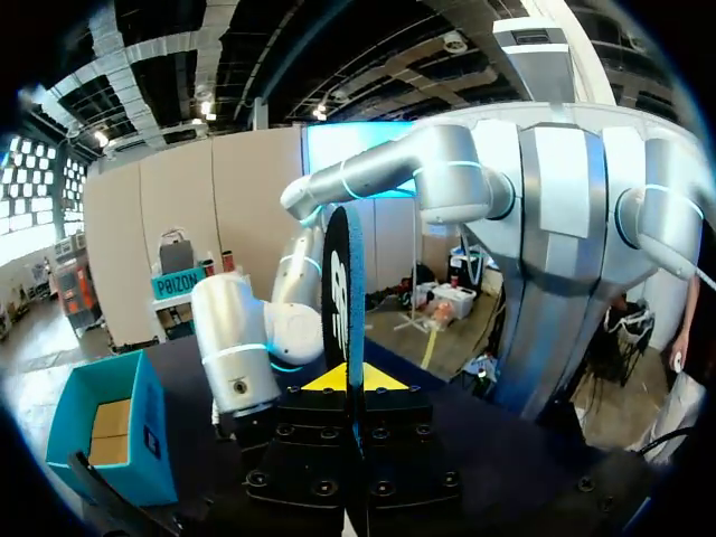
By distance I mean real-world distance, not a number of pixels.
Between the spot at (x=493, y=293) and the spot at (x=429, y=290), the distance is 1.0m.
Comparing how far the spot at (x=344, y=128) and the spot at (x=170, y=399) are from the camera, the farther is the spot at (x=344, y=128).
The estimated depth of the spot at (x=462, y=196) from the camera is 0.3m.
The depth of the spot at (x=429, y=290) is 2.5m.
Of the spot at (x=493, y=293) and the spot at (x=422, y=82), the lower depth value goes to the spot at (x=493, y=293).
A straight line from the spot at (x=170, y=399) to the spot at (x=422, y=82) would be 7.5m long.
